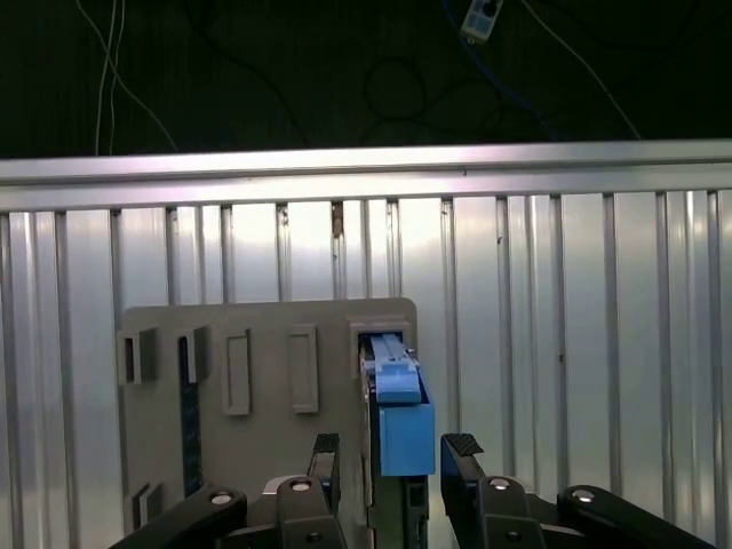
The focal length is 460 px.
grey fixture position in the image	(268, 355)
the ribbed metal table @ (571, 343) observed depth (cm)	33.2
